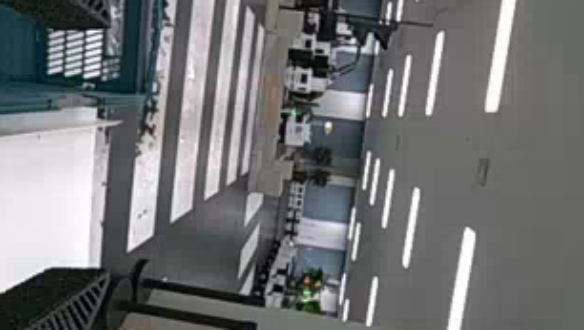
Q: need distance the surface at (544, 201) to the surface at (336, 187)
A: 37.3 feet.
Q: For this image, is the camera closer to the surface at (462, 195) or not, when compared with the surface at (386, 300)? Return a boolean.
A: True
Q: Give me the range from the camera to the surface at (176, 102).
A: 10.0 feet.
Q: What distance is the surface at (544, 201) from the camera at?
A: 9.8 feet.
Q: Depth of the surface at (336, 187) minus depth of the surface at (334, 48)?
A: 11.1 feet.
